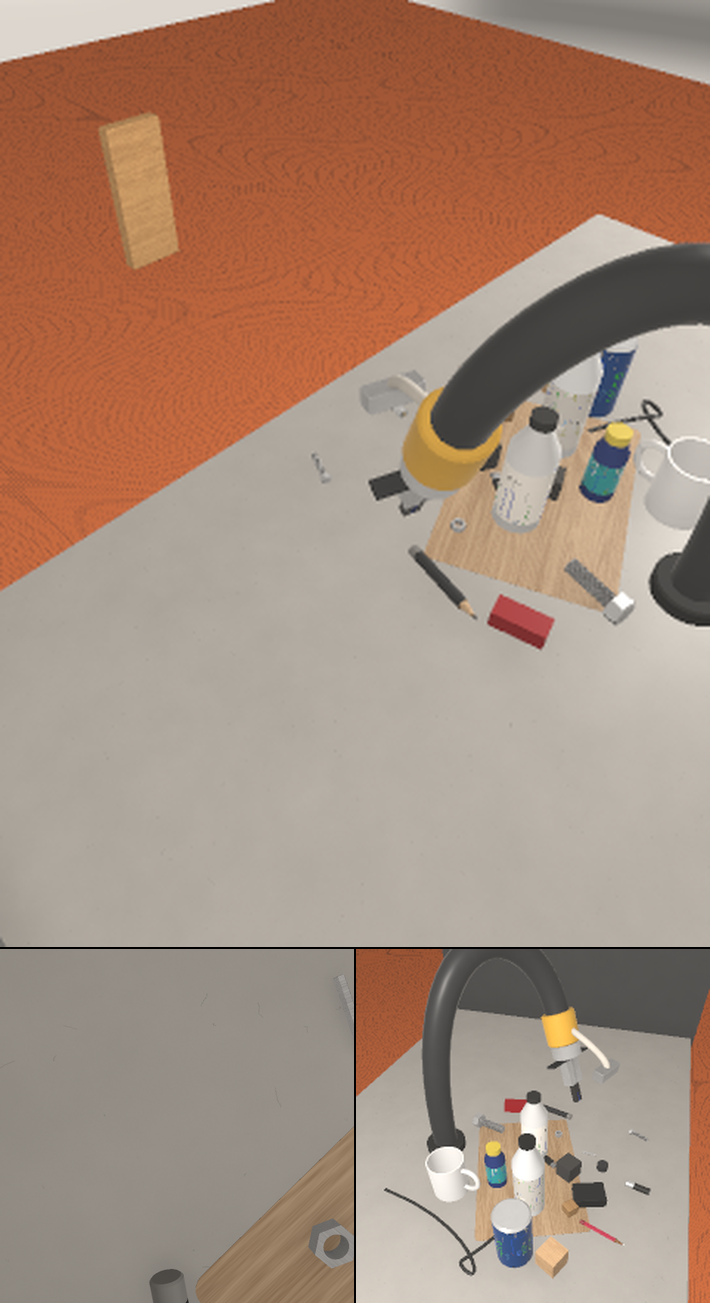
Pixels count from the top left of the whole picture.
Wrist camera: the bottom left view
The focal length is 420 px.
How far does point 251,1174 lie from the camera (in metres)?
0.171

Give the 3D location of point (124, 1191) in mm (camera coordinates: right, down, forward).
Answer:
(-22, 27, 171)

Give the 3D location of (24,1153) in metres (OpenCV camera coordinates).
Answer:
(-0.061, 0.011, 0.169)

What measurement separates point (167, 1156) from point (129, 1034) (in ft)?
0.168

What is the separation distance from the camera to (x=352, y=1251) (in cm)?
16.7

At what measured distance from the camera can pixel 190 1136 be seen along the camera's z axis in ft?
0.555

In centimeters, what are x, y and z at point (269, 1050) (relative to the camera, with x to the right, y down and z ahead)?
(3.7, -3.0, 16.6)

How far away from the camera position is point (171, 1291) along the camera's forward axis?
6.36 inches

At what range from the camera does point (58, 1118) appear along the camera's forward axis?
0.167 metres

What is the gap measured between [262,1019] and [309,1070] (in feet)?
0.092

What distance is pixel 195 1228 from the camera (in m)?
0.174

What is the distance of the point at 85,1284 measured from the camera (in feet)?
0.575

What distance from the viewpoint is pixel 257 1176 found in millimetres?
172

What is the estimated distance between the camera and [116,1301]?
176 mm

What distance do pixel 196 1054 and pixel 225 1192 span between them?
0.058 meters
